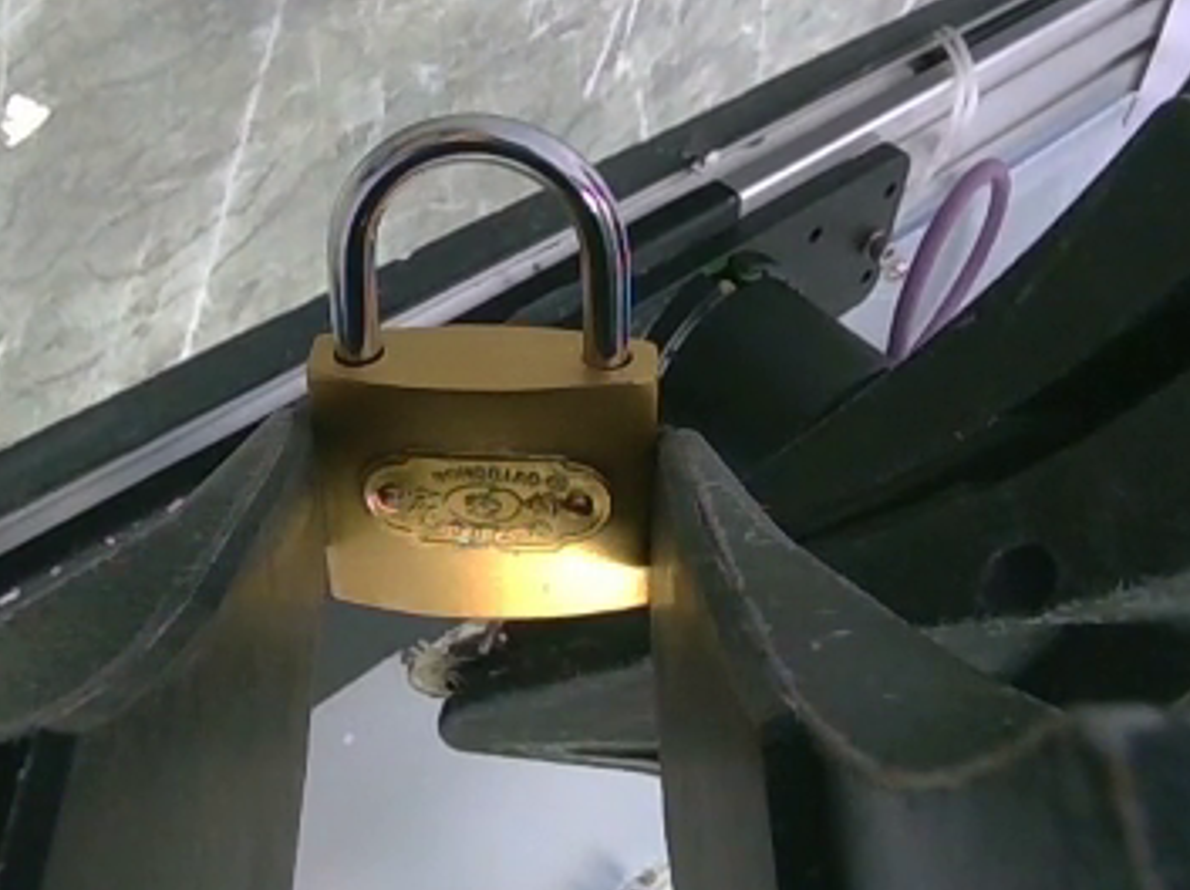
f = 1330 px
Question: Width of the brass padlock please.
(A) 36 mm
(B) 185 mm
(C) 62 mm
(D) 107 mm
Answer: (A) 36 mm

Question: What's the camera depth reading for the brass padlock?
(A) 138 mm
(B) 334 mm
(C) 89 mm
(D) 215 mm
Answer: (A) 138 mm

